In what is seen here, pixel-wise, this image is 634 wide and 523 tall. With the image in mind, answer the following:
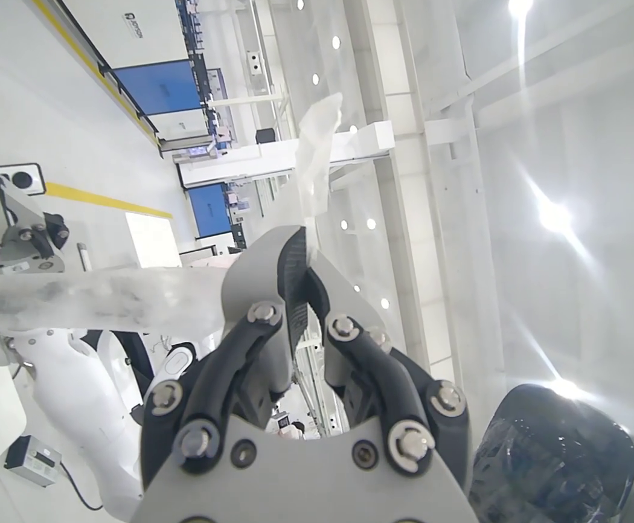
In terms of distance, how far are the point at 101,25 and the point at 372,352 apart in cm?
371.4

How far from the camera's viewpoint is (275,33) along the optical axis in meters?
6.074

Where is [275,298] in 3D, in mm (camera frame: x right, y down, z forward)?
(-14, 13, 98)

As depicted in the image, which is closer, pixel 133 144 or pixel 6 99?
pixel 6 99

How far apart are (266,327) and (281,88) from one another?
7.778 metres

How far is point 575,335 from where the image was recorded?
12.605 ft

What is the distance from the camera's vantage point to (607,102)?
2.807 meters

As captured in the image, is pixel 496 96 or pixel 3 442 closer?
pixel 3 442

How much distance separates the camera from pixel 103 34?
244.3 cm

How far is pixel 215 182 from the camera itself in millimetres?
6308

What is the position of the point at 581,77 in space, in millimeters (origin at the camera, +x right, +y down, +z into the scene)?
(2945, -2037, 2957)

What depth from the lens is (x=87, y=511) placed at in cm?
149.5

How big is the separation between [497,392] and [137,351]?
18.626ft

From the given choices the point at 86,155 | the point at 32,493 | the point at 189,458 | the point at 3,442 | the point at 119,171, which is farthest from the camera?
the point at 119,171

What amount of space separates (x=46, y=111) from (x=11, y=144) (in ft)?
1.860

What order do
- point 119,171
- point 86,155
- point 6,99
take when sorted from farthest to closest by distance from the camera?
point 119,171
point 86,155
point 6,99

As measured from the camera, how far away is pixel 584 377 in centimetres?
385.4

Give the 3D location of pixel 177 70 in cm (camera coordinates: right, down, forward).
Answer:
(-168.2, -230.3, 325.0)

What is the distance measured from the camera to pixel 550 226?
3.791 meters

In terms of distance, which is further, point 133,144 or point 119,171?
point 133,144

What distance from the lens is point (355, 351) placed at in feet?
0.270

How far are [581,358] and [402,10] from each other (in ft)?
20.165

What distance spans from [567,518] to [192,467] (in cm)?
37.5
